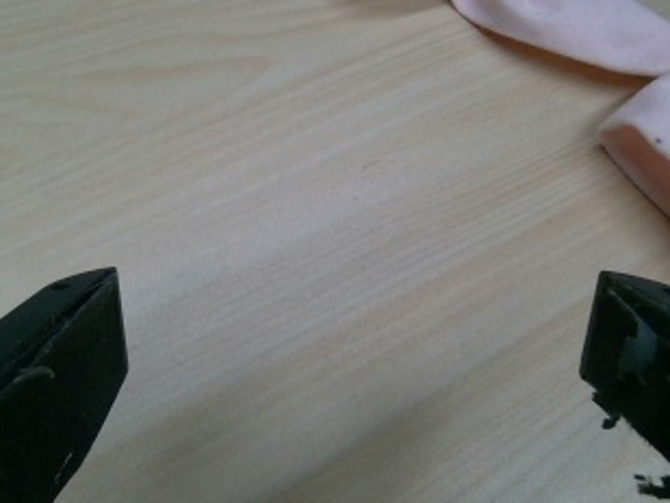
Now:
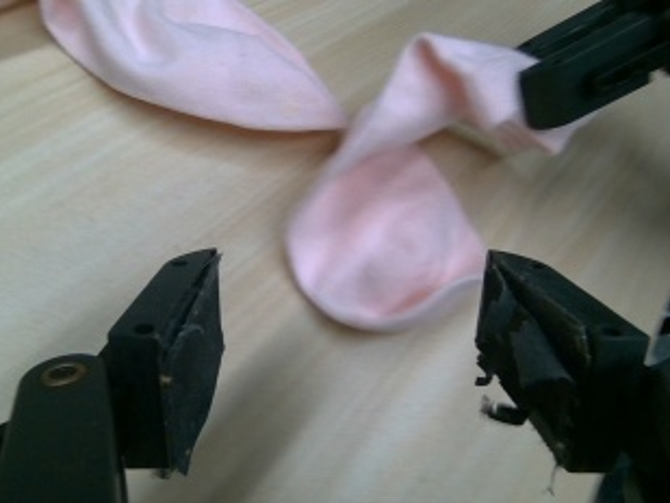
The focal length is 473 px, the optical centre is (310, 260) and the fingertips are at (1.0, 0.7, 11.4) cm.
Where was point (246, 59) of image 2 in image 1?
[622, 12]
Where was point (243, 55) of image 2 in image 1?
[620, 9]
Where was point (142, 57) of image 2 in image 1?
[530, 8]
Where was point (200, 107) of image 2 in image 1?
[577, 50]
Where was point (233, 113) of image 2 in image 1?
[604, 57]
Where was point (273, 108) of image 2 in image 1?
[642, 54]
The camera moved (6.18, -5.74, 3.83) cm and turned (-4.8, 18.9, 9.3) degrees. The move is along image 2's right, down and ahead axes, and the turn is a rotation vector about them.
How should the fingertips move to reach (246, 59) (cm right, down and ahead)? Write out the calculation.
In image 1: (622, 12)
Lens distortion: small
Corrected for the turn = (622, 12) rotated by (4.8, -18.9, -9.3) degrees = (401, -36)
Parallax in x = 401 - 246 = 155 px
Pixels from centre = 401 - 310 = 91 px
Depth = (focal length × move right - pixels from centre × move ahead) / parallax = (473 × 6.18 - 91 × 3.83) / 155 = (2923.14 - 348.53) / 155 = 2574.61 / 155 = 16.6 cm
Right of the camera = (x - centre x) × depth / focal length = (246 - 310) × 16.6 / 473 = -2.2 cm
Down from the camera = (y - centre y) × depth / focal length = (59 - 260) × 16.6 / 473 = -7.1 cm
From the fingertips = (right, down, depth) - fingertips = (-2.2, -7.1, 16.6) - (1.0, 0.7, 11.4) = (-3.2, -7.8, 5.2) cm
If I closed now, would that point be between the fingertips? no
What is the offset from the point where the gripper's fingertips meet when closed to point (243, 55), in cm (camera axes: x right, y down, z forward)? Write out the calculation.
In image 1: (620, 9)
Lens distortion: small
Corrected for the turn = (620, 9) rotated by (4.8, -18.9, -9.3) degrees = (399, -39)
Parallax in x = 399 - 243 = 156 px
Pixels from centre = 399 - 310 = 89 px
Depth = (focal length × move right - pixels from centre × move ahead) / parallax = (473 × 6.18 - 89 × 3.83) / 156 = (2923.14 - 340.87) / 156 = 2582.27 / 156 = 16.6 cm
Right of the camera = (x - centre x) × depth / focal length = (243 - 310) × 16.6 / 473 = -2.4 cm
Down from the camera = (y - centre y) × depth / focal length = (55 - 260) × 16.6 / 473 = -7.2 cm
From the fingertips = (right, down, depth) - fingertips = (-2.4, -7.2, 16.6) - (1.0, 0.7, 11.4) = (-3.4, -7.9, 5.2) cm
If I closed now, would that point be between the fingertips? no
